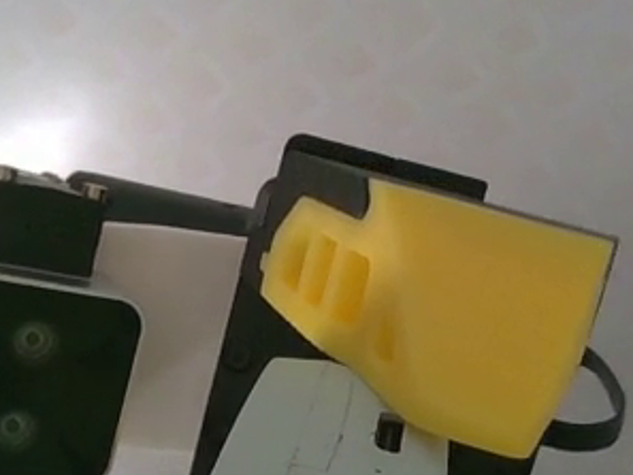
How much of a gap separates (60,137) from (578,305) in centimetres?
62.7

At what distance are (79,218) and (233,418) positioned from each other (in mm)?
51

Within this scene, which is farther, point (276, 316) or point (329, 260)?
point (276, 316)

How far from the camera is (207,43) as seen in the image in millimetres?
631

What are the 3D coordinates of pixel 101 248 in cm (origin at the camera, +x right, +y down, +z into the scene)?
(-4.4, 0.2, 16.7)

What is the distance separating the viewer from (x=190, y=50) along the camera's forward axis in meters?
0.63

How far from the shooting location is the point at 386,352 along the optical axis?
9.9 cm

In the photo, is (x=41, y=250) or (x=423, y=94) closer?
(x=41, y=250)

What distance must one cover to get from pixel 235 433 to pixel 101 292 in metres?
0.07

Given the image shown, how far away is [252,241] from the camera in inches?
6.64

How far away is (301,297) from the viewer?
128 millimetres

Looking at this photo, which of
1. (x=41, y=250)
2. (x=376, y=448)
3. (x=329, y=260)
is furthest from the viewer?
(x=41, y=250)

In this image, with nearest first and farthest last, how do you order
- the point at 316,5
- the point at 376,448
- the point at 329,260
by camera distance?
the point at 376,448, the point at 329,260, the point at 316,5

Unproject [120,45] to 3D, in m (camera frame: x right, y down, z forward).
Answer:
(-0.149, -0.145, 0.637)

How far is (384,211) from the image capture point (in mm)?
106

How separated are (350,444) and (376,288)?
0.075ft

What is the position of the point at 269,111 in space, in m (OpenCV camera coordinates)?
(-0.037, -0.096, 0.649)

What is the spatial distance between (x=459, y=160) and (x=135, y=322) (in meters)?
0.52

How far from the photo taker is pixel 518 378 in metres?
0.09

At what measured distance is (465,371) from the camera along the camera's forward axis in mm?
92

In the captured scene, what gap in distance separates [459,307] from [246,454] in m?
0.03

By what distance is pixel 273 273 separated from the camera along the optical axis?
0.458 ft

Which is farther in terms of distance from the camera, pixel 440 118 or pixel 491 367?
pixel 440 118
